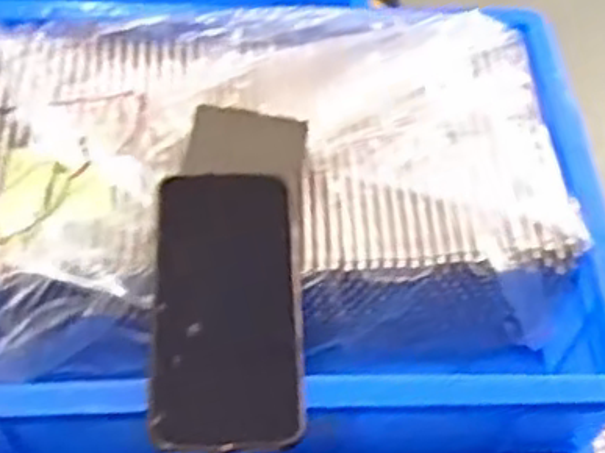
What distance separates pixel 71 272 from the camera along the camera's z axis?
0.534 metres

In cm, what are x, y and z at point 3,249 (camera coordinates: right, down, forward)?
(-16.7, 1.3, 53.7)

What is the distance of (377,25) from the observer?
2.058ft

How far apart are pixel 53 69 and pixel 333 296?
235 mm

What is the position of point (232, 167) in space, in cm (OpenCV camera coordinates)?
(-4.2, -3.5, 57.5)

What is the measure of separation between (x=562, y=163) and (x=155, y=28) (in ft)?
0.901

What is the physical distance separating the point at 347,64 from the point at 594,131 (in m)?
0.842

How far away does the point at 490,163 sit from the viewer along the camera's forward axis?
0.596 m

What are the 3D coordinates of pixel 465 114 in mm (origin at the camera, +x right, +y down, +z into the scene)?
(106, -72, 618)

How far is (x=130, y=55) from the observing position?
2.052 feet

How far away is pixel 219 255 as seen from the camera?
50.9 cm

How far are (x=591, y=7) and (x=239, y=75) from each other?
96.6cm

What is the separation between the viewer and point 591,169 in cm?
57.9

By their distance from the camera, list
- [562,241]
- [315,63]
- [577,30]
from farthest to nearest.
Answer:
1. [577,30]
2. [315,63]
3. [562,241]

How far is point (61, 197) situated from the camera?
0.557 metres

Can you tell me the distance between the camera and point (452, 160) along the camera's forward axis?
1.964ft

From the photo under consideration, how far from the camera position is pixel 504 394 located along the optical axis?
51.6 cm

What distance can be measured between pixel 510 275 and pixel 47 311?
0.267 metres

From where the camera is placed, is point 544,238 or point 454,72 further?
point 454,72

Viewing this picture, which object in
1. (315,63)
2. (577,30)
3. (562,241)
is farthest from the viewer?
(577,30)

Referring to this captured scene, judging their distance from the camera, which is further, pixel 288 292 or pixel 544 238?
pixel 544 238

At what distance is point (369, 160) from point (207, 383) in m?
0.194

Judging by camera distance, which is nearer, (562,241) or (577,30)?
(562,241)
